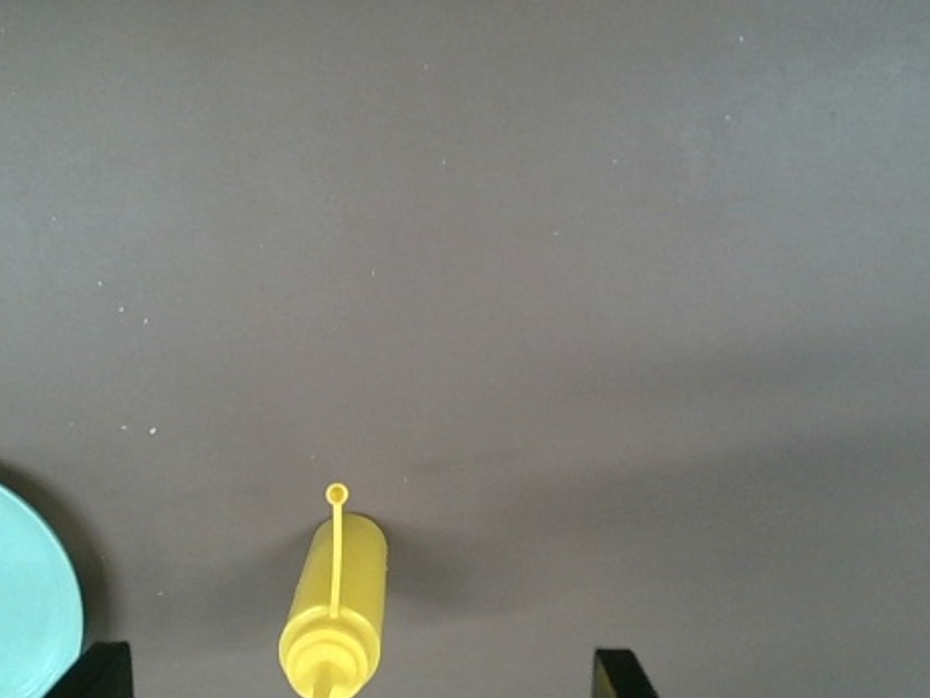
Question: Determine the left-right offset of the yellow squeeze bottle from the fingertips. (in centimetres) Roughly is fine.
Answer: Left: 3 centimeters

